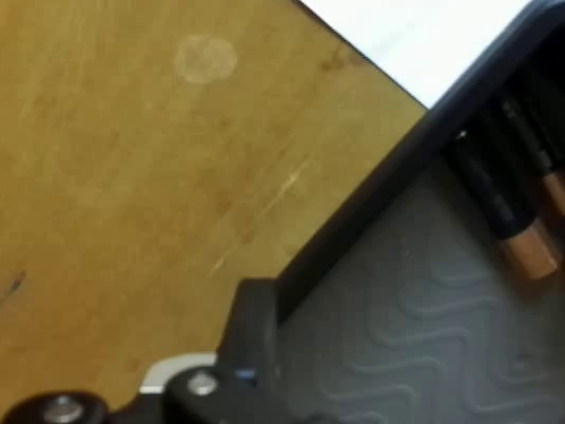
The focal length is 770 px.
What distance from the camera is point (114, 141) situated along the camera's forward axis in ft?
0.733

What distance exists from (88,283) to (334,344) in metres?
0.078

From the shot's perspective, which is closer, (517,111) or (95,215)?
(517,111)

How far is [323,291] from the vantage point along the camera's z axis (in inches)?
9.21

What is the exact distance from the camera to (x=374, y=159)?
0.221 meters

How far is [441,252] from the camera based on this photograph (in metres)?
0.226

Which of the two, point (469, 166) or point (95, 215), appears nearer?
point (469, 166)

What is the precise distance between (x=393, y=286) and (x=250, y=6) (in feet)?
0.299

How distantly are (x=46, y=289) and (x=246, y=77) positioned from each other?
0.091 meters

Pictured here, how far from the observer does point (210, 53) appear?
0.697 feet

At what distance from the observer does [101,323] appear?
9.68 inches

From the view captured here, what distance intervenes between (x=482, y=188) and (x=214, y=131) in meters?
0.076

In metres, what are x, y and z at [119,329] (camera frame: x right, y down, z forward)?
(-0.050, 0.037, 0.246)

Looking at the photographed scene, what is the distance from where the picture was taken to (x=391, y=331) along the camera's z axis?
0.237 m

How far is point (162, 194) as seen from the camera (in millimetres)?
229

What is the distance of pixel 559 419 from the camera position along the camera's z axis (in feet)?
0.804

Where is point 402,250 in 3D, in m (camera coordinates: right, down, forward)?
(0.036, 0.011, 0.227)

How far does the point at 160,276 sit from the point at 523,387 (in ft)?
0.391

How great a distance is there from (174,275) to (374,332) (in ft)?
0.209

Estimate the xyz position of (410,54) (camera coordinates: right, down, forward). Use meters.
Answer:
(0.035, -0.043, 0.209)

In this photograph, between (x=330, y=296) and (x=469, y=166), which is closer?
(x=469, y=166)
